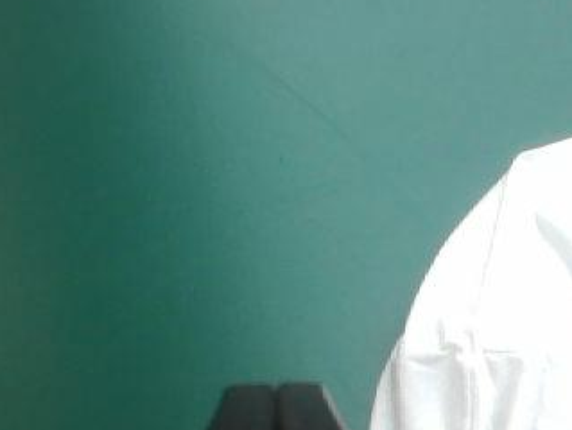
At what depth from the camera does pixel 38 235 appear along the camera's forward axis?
462 mm

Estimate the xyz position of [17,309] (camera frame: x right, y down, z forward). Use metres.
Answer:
(-0.135, 0.047, 0.443)

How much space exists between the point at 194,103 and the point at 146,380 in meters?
0.16

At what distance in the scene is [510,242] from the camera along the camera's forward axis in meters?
0.44

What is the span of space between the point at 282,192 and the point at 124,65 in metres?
0.13

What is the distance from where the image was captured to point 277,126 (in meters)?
0.48

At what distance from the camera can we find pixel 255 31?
514 millimetres

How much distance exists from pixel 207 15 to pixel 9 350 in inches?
8.79

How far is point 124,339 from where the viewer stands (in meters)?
0.43

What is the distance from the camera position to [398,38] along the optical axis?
504mm

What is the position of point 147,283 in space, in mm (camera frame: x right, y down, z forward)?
(-69, 35, 444)

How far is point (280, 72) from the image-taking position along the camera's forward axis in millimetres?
499

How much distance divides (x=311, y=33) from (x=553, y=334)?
21.6 cm

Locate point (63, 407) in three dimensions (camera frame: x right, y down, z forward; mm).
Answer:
(-105, 91, 418)

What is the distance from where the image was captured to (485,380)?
0.40 meters

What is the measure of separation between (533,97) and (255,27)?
0.16 m

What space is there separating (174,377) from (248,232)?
83 mm

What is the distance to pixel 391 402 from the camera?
405mm
